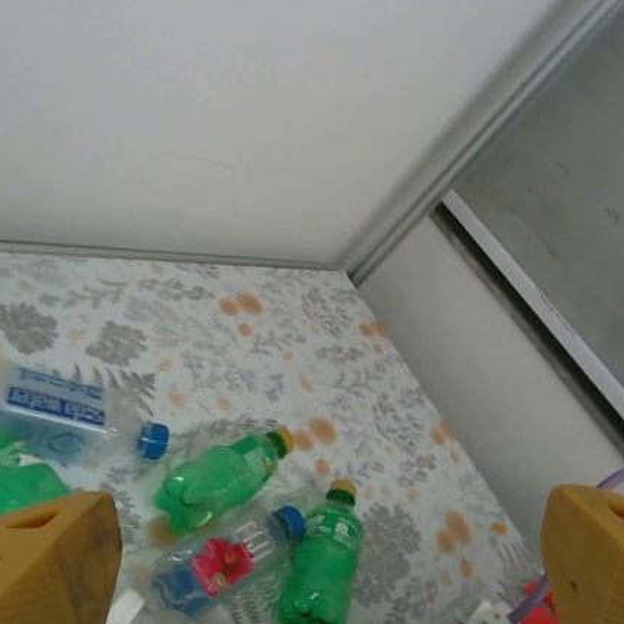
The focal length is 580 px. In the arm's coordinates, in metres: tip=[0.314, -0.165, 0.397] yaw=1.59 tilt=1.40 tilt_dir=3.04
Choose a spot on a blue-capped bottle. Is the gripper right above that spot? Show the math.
Blue-capped bottle: pixel (68, 420)
Where the gripper would land: below the picture
Error right in the picture ≈ -0.021 m
Error up in the picture ≈ 0.250 m
Picture right, in the arm's axes = (cos(yaw), sin(yaw)) = (cos(1.59), sin(1.59)) = (-0.019, 1.000)
Picture up, in the arm's axes = (-sin(yaw), cos(yaw)) = (-1.000, -0.019)
Move = error right · picture right + error up · picture up = -0.021 · (-0.019, 1.000) + 0.250 · (-1.000, -0.019) = (-0.250, -0.026) m
Goal = tip + move = (0.314, -0.165) + (-0.250, -0.026) = (0.064, -0.191) m
Length of the move = √((-0.250)² + (-0.026)²) = 0.251 m
Lined up (within 0.02 m)? 0.251 ≥ 0.02, so no
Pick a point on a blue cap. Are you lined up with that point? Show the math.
Blue cap: pixel (153, 437)
Where the gripper would land: below the picture
Error right in the picture ≈ 0.051 m
Error up in the picture ≈ 0.279 m
Picture right, in the arm's axes = (cos(yaw), sin(yaw)) = (cos(1.59), sin(1.59)) = (-0.019, 1.000)
Picture up, in the arm's axes = (-sin(yaw), cos(yaw)) = (-1.000, -0.019)
Move = error right · picture right + error up · picture up = 0.051 · (-0.019, 1.000) + 0.279 · (-1.000, -0.019) = (-0.280, 0.046) m
Goal = tip + move = (0.314, -0.165) + (-0.280, 0.046) = (0.034, -0.119) m
Length of the move = √((-0.280)² + 0.046²) = 0.284 m
Lined up (within 0.02 m)? 0.284 ≥ 0.02, so no
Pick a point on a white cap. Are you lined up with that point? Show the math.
White cap: pixel (127, 607)
Where the gripper would land: below the picture
Error right in the picture ≈ 0.065 m
Error up in the picture ≈ 0.133 m
Picture right, in the arm's axes = (cos(yaw), sin(yaw)) = (cos(1.59), sin(1.59)) = (-0.019, 1.000)
Picture up, in the arm's axes = (-sin(yaw), cos(yaw)) = (-1.000, -0.019)
Move = error right · picture right + error up · picture up = 0.065 · (-0.019, 1.000) + 0.133 · (-1.000, -0.019) = (-0.134, 0.062) m
Goal = tip + move = (0.314, -0.165) + (-0.134, 0.062) = (0.180, -0.103) m
Length of the move = √((-0.134)² + 0.062²) = 0.148 m
Lined up (within 0.02 m)? 0.148 ≥ 0.02, so no
